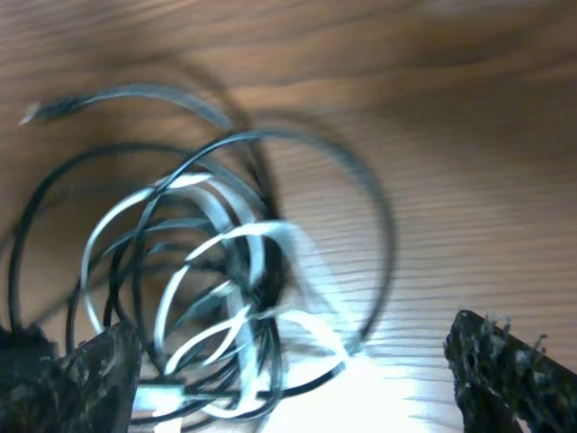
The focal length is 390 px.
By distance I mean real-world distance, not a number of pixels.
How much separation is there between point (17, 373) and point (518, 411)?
7.21 inches

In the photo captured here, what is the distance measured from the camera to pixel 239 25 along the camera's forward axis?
0.742 feet

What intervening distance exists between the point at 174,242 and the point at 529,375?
207mm

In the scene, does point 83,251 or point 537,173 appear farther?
point 83,251

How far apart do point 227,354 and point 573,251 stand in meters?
0.191

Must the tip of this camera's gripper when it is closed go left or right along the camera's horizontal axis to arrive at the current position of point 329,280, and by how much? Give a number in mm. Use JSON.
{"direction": "right", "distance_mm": 24}

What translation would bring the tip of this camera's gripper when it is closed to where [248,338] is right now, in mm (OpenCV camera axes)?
(-23, 38, 136)

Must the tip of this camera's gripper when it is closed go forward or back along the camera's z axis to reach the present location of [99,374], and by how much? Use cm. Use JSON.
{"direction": "back", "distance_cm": 2.2}

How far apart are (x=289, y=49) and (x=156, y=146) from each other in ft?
0.327

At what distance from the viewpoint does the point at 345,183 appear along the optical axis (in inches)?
8.43

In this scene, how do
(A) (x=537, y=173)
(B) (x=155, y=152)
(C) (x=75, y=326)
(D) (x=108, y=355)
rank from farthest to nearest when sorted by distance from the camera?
(C) (x=75, y=326), (B) (x=155, y=152), (A) (x=537, y=173), (D) (x=108, y=355)

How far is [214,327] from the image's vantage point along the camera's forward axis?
9.28 inches

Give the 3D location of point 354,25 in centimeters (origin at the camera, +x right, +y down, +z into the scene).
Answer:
(3.5, -10.3, 21.0)

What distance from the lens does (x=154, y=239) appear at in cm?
24.5

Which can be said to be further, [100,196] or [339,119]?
[100,196]

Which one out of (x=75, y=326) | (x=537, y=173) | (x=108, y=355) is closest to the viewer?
(x=108, y=355)

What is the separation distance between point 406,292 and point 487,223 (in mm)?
54

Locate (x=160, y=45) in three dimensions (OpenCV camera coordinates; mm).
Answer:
(-80, -106, 240)

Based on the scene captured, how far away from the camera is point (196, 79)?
23.4 centimetres

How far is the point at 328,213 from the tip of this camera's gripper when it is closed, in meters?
0.129

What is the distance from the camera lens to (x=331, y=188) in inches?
8.52

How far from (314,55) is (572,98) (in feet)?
0.423

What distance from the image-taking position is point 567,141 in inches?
7.34

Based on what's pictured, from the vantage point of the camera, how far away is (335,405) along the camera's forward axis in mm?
220

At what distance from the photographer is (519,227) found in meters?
0.193

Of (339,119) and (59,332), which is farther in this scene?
(59,332)

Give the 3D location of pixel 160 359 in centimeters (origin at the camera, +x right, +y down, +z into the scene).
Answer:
(-8.2, 9.1, 24.7)
